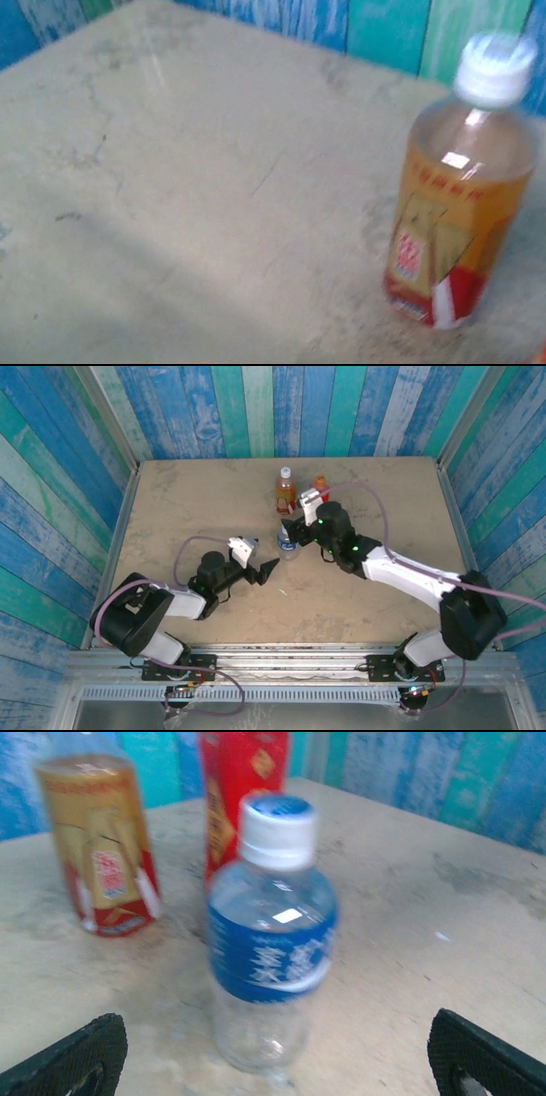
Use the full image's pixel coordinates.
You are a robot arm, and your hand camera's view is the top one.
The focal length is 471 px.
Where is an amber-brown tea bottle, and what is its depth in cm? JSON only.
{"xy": [454, 205], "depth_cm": 23.1}
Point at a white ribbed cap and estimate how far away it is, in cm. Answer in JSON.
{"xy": [492, 66], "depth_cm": 19.3}
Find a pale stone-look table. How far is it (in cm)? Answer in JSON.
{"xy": [156, 193], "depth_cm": 40.8}
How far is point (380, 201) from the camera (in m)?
0.395
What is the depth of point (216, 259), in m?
0.362
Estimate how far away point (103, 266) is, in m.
0.360
